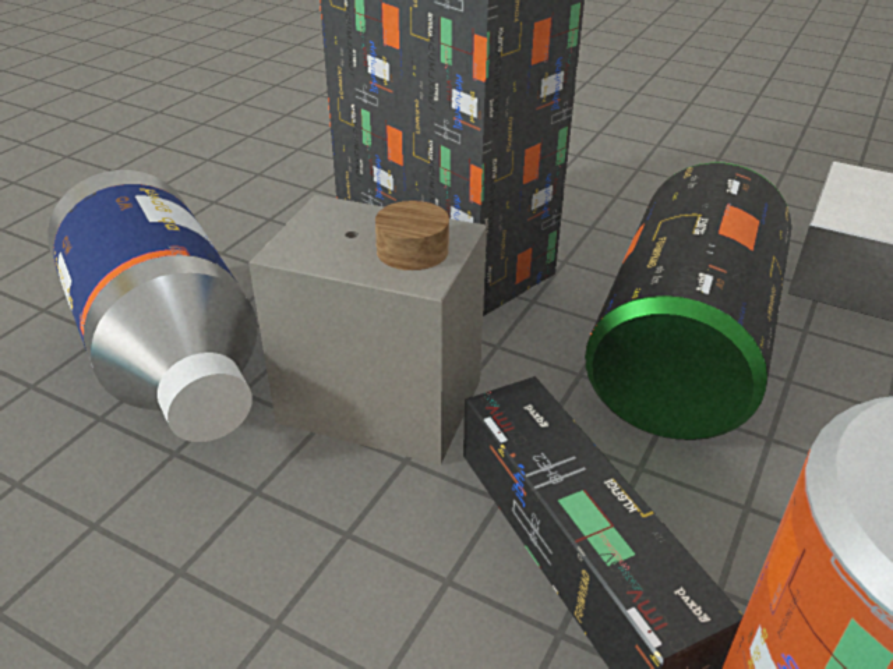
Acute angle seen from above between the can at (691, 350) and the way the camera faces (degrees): 22
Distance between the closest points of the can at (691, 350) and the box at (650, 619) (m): 0.023
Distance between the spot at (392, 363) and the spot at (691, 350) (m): 0.106
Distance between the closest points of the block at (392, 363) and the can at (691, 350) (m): 0.043
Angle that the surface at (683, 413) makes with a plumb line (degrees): 0
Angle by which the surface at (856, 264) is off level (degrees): 90
